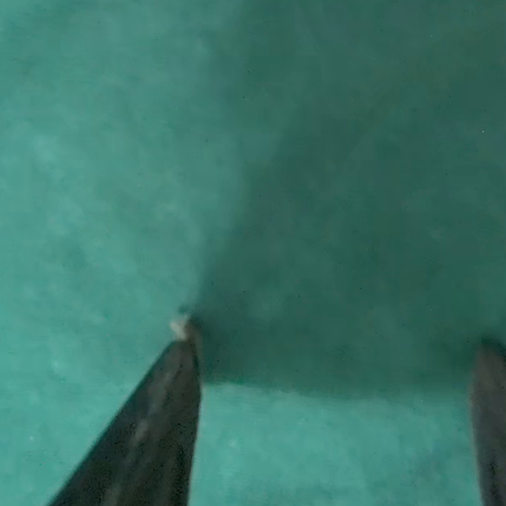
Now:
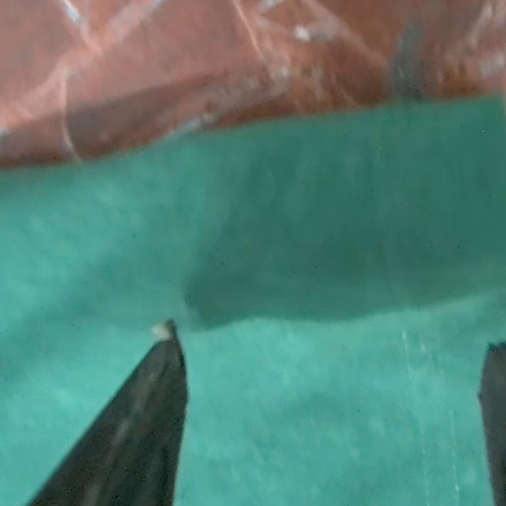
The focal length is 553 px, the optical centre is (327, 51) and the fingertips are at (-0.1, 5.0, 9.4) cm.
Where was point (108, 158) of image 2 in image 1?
out of view
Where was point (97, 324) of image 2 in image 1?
[94, 18]
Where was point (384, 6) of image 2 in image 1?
out of view
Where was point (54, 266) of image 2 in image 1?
out of view
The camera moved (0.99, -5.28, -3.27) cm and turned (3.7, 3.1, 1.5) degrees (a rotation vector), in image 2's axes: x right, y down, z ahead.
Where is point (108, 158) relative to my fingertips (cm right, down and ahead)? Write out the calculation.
Same point in image 1: out of view, so can't triangulate
Estimated depth: about 11.6 cm
Right of the camera = (x - centre x) * depth / focal length = (108 - 327) * 11.6 / 553 = -4.6 cm
Down from the camera = (y - centre y) * depth / focal length = (158 - 51) * 11.6 / 553 = 2.2 cm
Offset = (right, down, depth) - fingertips = (-4.6, 2.2, 11.6) - (-0.1, 5.0, 9.4) = (-4.5, -2.8, 2.2) cm
Between the fingers? no
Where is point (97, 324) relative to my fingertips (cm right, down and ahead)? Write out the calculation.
Same point in image 1: (94, 18)
Lens distortion: small
With the camera's turn undone = (94, 18) rotated by (-3.7, -3.1, -1.5) degrees = (58, 60)
Shift in y = 60 - 324 = -264 px
Pixels from centre = 60 - 51 = 9 px
Depth = (focal length * move down - pixels from centre * move ahead) / shift = (553 * (-5.28) - 9 * (-3.27)) / (-264) = (-2919.84 - (-29.43)) / (-264) = -2890.41 / (-264) = 10.9 cm
Right of the camera: about -4.5 cm
Down from the camera: about 5.0 cm
Offset = (right, down, depth) - fingertips = (-4.5, 5.0, 10.9) - (-0.1, 5.0, 9.4) = (-4.4, 0.0, 1.5) cm
Between the fingers? maybe
